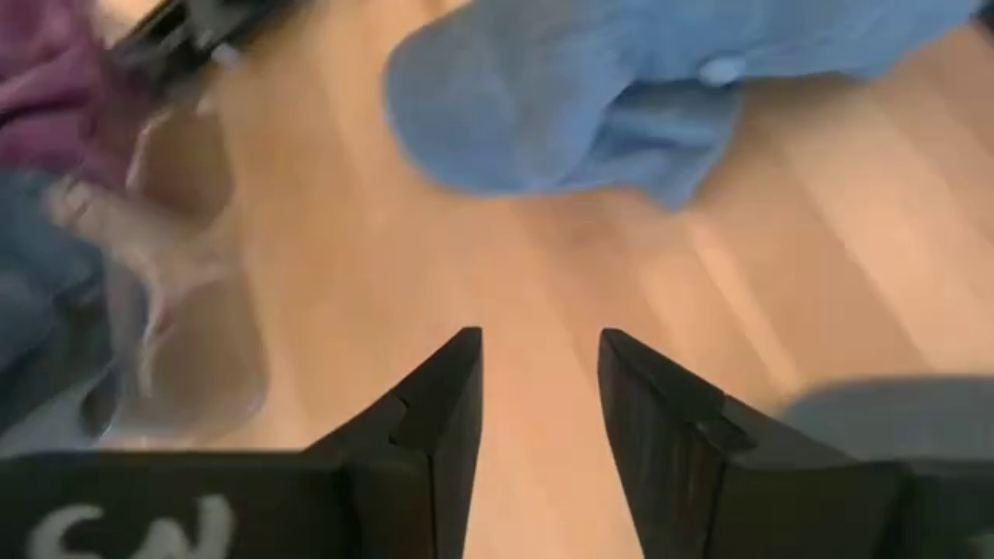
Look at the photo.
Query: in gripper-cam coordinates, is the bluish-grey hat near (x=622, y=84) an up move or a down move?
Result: Up, in the camera frame.
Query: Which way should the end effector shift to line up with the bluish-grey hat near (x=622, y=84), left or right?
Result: The answer is right.
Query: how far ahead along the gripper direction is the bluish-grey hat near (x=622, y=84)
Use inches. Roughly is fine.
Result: It's 5 in.
